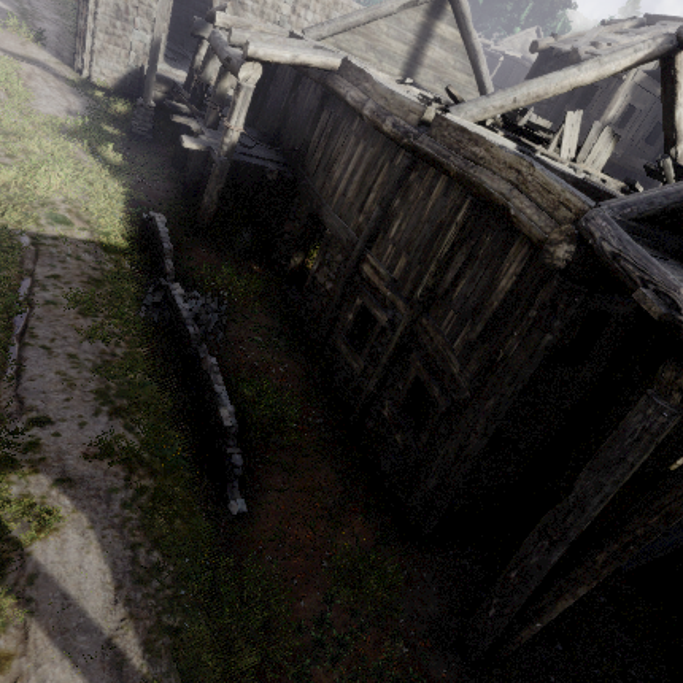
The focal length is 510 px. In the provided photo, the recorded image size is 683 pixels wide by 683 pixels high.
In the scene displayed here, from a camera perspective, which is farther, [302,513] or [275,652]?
[302,513]

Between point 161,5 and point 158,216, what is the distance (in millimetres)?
8560

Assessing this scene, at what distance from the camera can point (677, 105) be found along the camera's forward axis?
12117 millimetres

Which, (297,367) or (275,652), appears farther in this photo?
(297,367)

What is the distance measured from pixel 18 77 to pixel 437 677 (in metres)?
22.0

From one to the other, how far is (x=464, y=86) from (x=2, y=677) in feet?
70.9

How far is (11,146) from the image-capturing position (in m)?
14.2

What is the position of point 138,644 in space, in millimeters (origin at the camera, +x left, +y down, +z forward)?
(2380, 3559, 5677)

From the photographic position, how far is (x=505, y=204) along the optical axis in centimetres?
801

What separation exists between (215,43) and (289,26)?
1092cm

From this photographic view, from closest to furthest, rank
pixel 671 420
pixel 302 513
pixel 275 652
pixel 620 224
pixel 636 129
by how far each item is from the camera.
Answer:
pixel 671 420
pixel 275 652
pixel 620 224
pixel 302 513
pixel 636 129

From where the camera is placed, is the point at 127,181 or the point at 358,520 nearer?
the point at 358,520

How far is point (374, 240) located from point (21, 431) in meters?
7.37

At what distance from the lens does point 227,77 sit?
48.4 ft

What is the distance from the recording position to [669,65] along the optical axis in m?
11.5

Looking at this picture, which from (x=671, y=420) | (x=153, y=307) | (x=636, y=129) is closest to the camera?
(x=671, y=420)

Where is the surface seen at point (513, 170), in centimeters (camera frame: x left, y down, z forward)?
(-265, -260, 809)

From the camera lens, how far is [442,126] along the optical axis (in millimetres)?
9700

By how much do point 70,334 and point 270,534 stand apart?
5.33 m

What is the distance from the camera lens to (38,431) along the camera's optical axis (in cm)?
754

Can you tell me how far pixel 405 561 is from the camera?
8.43 meters

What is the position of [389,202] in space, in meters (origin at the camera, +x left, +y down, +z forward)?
(-0.98, -2.80, 10.66)

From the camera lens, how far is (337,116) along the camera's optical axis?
43.1 feet
